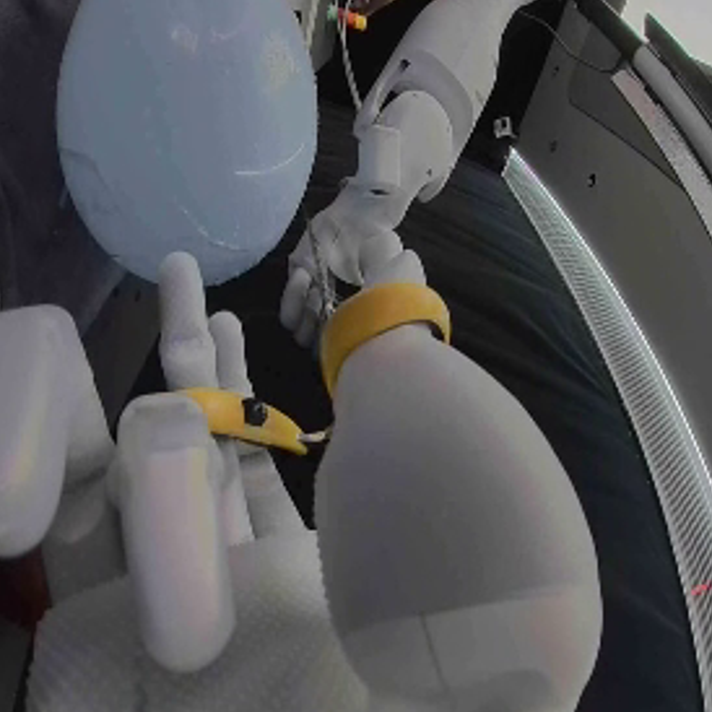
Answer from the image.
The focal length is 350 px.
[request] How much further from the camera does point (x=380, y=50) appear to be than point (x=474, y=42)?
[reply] Something like 7.0 ft.
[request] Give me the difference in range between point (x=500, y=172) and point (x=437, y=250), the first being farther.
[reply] It's 4.3 ft deeper.
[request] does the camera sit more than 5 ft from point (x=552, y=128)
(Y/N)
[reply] Y
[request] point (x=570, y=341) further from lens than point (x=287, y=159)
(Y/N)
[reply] Y
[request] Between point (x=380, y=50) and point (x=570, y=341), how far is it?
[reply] Around 7.3 ft.
